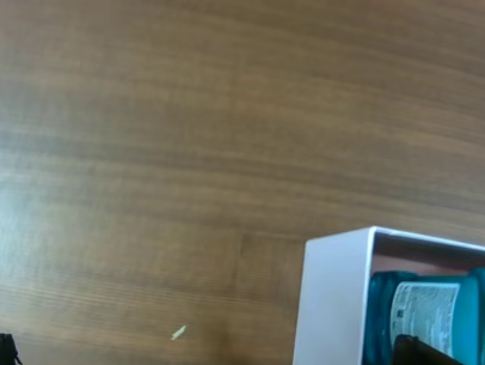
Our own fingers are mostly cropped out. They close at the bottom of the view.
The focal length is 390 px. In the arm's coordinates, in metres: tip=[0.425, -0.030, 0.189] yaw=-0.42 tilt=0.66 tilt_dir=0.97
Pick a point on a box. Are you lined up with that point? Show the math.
Box: pixel (354, 253)
Spot straight below the gripper: (166, 310)
Offset right in the image: about 0.108 m
Offset up in the image: about 0.037 m
Image right, in the arm's axes = (cos(yaw), sin(yaw)) = (cos(-0.42), sin(-0.42)) = (0.913, -0.408)
Image up, in the arm's axes = (-sin(yaw), cos(yaw)) = (0.408, 0.913)
Move = offset right * image right + offset up * image up = 0.108 * (0.913, -0.408) + 0.037 * (0.408, 0.913) = (0.114, -0.010) m
Goal = tip + move = (0.425, -0.030) + (0.114, -0.010) = (0.539, -0.040) m
Length of the move = sqrt(0.114^2 + (-0.010)^2) = 0.114 m
Lined up (within 0.02 m)? 0.114 >= 0.02, so no
